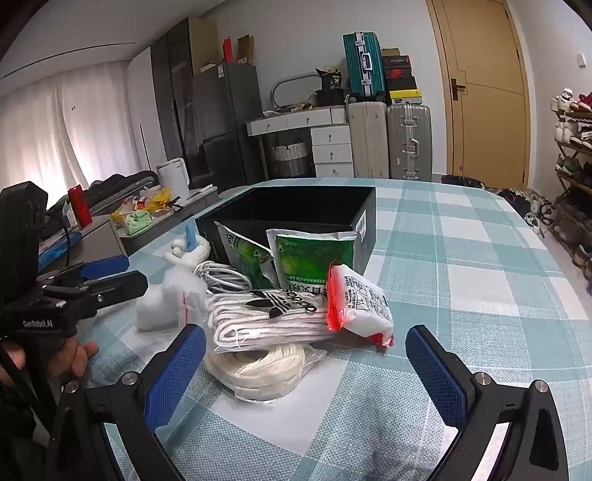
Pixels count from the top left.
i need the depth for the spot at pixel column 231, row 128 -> around 2209 millimeters
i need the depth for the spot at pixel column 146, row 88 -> around 2365 millimeters
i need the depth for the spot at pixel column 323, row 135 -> around 1910 millimeters
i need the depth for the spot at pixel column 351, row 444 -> around 99 millimeters
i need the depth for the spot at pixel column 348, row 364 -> around 152 millimeters
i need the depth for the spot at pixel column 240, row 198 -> around 318 millimeters
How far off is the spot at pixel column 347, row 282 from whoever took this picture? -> around 161 millimeters
